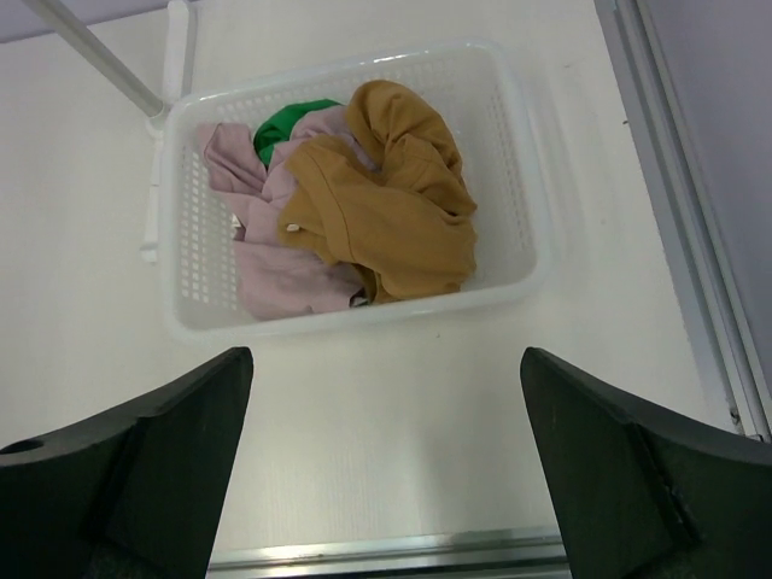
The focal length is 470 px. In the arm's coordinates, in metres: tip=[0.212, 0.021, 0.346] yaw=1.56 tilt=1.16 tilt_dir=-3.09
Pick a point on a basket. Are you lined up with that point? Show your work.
Basket: pixel (513, 157)
Where the gripper would land if lowered straight down: (440, 407)
Error right in the image ≈ 0.079 m
Error up in the image ≈ 0.217 m
Image right, in the arm's axes = (cos(yaw), sin(yaw)) = (cos(1.56), sin(1.56)) = (0.011, 1.000)
Image up, in the arm's axes = (-sin(yaw), cos(yaw)) = (-1.000, 0.011)
Move = error right × image right + error up × image up = 0.079 × (0.011, 1.000) + 0.217 × (-1.000, 0.011) = (-0.216, 0.081) m
Target = tip + move = (0.212, 0.021) + (-0.216, 0.081) = (-0.004, 0.102) m
Length of the move = √((-0.216)² + 0.081²) = 0.231 m
Lined up (within 0.02 m)? 0.231 ≥ 0.02, so no
